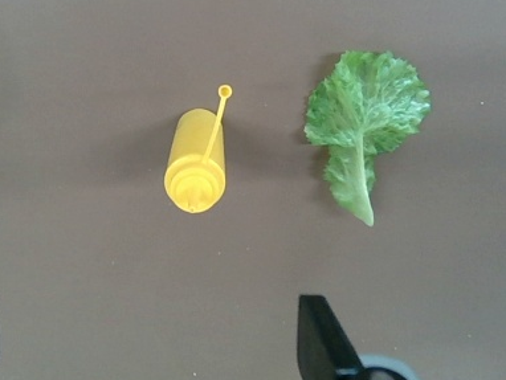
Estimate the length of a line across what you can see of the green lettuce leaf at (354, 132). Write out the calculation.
Physical span ≈ 14.3 cm
Opposite edges: (328, 184), (393, 55)
Apparent span = √((393 - 328)² + (184 - 55)²) = 144 px
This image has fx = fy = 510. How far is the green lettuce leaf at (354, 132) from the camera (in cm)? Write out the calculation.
Depth = focal length × physical span / apparent span = 510 × 14.3 / 144 = 50.6 cm
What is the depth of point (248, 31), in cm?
50.5
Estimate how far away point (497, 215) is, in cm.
55.0
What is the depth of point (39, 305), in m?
0.606
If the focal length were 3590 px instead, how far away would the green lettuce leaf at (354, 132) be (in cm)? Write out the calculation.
Depth = focal length × physical span / apparent span = 3590 × 14.3 / 144 = 356.5 cm
